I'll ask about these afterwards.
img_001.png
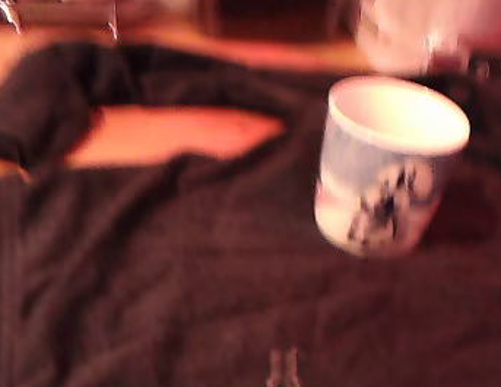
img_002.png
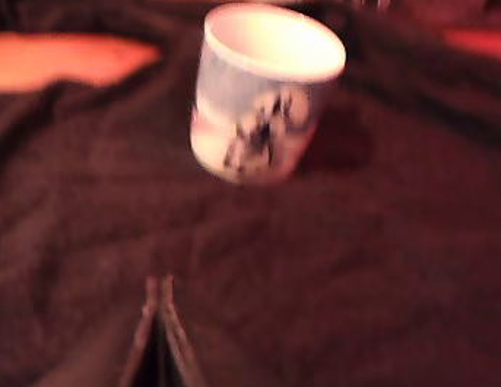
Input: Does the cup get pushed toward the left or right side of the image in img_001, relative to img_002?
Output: right
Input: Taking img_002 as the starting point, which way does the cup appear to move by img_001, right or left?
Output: right
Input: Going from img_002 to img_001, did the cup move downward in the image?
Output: yes
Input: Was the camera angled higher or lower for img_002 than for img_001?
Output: lower
